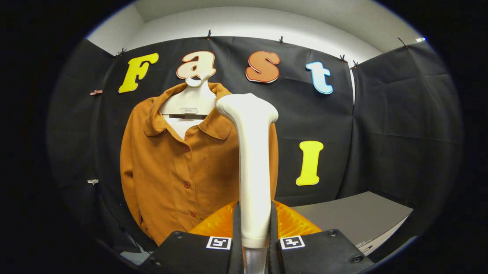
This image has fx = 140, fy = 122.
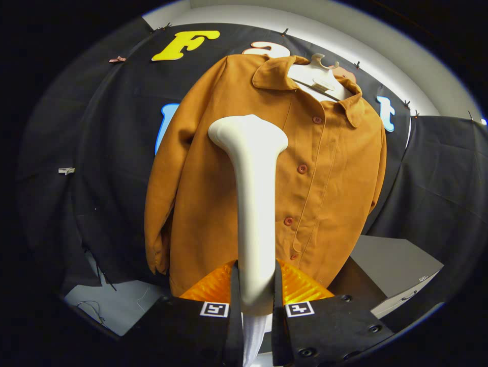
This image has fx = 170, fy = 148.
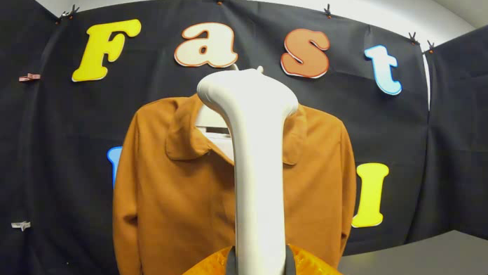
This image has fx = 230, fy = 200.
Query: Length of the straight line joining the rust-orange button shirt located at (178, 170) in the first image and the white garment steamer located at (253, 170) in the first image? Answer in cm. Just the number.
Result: 25.4
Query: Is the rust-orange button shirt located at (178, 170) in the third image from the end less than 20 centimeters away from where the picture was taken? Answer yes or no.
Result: no
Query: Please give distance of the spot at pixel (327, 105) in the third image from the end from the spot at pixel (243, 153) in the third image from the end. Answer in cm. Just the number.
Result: 89.3
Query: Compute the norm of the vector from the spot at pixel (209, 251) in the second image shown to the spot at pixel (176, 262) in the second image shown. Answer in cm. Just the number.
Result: 7.2
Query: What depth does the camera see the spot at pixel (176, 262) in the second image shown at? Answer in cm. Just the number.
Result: 24.9
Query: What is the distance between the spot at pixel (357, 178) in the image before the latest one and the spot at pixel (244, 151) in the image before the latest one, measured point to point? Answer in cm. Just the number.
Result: 24.6
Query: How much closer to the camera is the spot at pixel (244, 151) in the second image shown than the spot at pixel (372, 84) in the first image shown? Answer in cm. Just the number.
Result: 49.2
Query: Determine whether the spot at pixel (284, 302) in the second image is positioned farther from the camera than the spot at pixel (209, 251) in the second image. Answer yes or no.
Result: no
